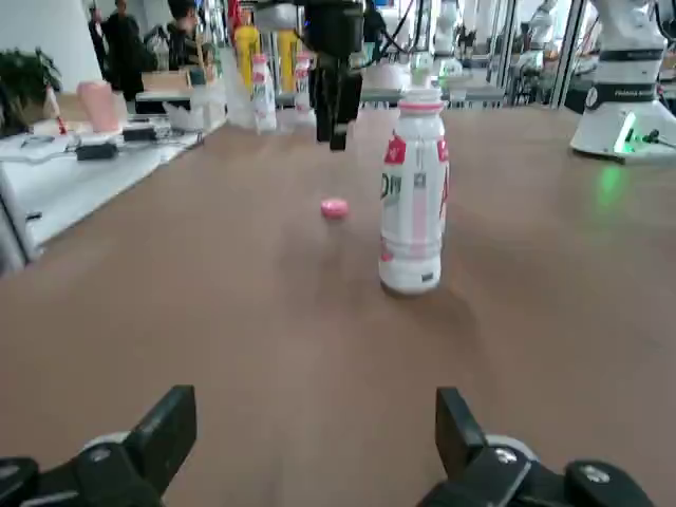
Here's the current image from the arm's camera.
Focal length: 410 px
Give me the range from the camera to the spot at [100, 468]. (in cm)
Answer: 9.1
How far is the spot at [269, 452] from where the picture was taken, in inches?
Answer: 10.3
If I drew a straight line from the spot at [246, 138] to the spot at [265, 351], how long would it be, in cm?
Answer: 74.1
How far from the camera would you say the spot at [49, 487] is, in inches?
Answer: 3.7
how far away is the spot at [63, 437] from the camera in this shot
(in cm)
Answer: 27.4
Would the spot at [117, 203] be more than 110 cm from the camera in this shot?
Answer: No
